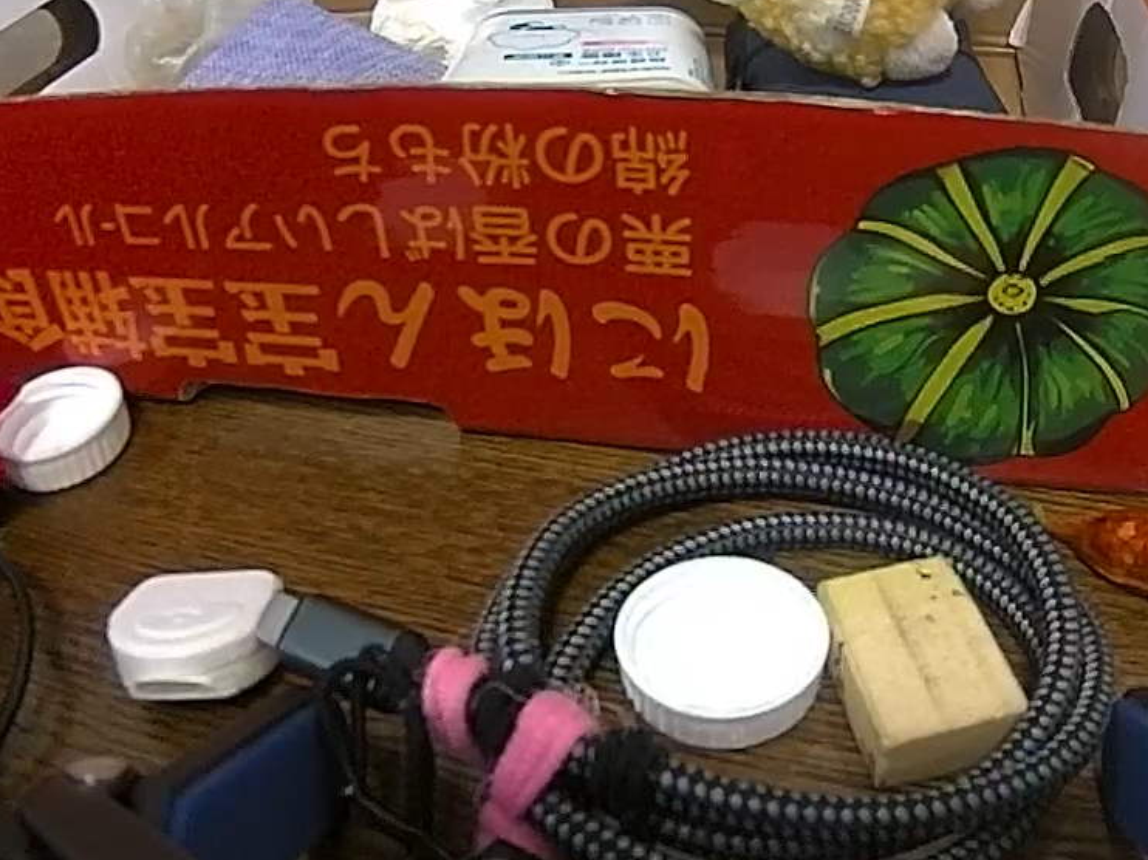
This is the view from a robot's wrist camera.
Which way does the white charger plug slide in the picture if it's pulled away from the white lid, left or right?
A. right
B. left
=> B
If the image is given a quarter turn clockwise, would the white charger plug end up above or below the white lid?
A. below
B. above
=> B
If a curtain were drawn across the photo starting from the right edge, would the yellow block @ <925, 668> be hidden before the centre is?
A. no
B. yes
=> B
If arms enter from the left and right edges of the photo and the nearer arm always does the grasp, should the right arm take the yellow block @ <925, 668>?
A. no
B. yes
=> B
